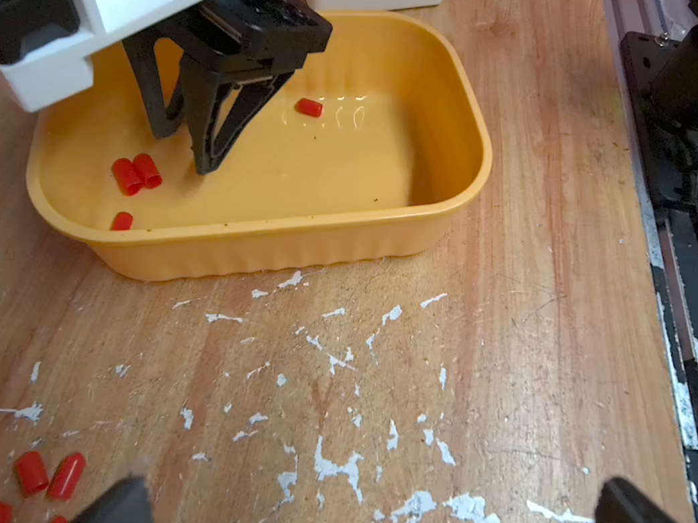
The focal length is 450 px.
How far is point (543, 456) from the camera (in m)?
0.24
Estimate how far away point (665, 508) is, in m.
0.23
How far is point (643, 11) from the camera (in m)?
0.48
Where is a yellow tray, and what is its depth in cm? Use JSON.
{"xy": [352, 184], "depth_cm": 31.9}
